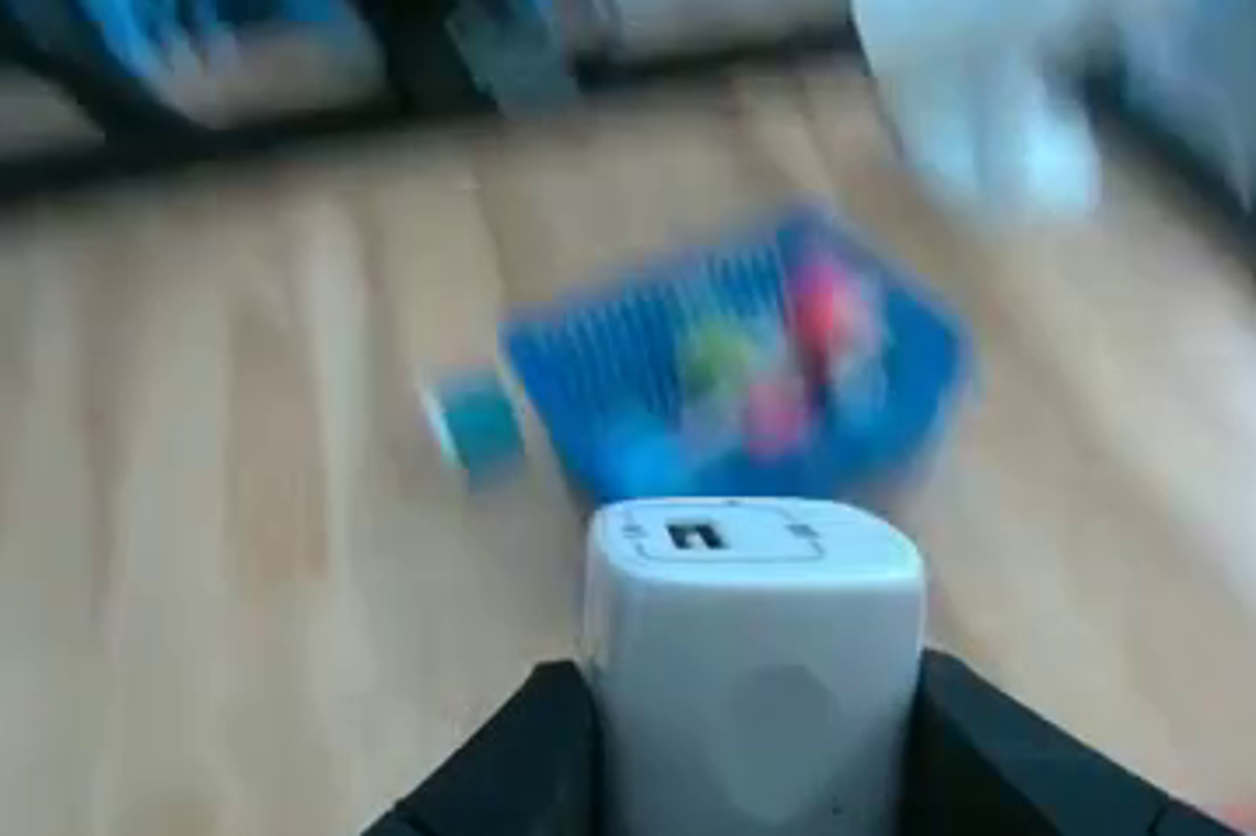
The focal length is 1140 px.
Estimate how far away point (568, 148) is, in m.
0.666
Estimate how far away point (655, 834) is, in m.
0.095
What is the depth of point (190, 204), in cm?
64.5
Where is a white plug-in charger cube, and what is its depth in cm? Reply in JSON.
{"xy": [750, 722], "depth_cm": 9.4}
